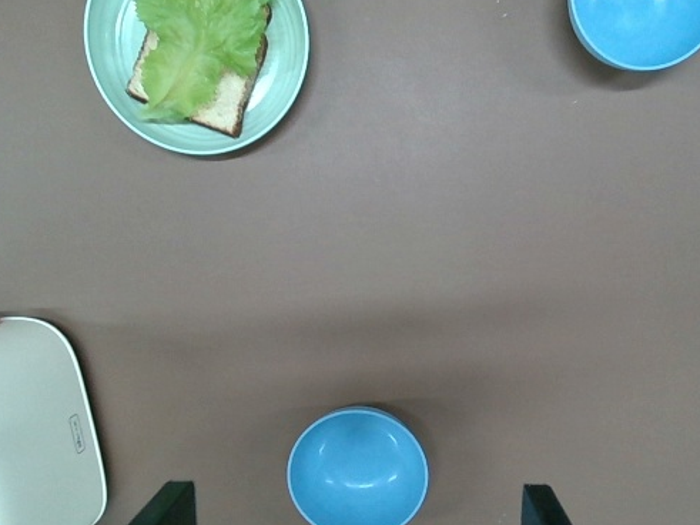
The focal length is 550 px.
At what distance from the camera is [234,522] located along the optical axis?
0.593 m

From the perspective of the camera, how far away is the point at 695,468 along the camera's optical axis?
54.4cm

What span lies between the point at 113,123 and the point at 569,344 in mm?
495

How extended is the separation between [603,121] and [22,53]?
55.1 centimetres

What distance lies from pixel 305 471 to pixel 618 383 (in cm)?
33.0

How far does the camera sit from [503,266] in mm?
535

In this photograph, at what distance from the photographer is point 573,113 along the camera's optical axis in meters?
0.513

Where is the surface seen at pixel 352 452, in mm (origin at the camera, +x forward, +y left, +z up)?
(560, -3, -195)

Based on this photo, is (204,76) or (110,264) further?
(110,264)

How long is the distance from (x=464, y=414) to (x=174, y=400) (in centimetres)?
30.0

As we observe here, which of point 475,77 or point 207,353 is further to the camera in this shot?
point 207,353

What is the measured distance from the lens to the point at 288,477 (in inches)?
20.67

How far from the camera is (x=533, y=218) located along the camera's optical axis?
527 mm

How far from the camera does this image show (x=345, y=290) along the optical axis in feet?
1.809

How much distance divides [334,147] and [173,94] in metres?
0.150

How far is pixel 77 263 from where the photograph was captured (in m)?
0.571

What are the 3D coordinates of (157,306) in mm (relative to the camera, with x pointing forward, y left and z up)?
(569, 192, -44)

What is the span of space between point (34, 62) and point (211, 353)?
32.0cm

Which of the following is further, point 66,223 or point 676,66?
point 66,223

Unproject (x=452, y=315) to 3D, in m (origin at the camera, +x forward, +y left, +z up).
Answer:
(0.546, -0.103, -0.054)

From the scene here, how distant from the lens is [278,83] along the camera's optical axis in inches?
20.80
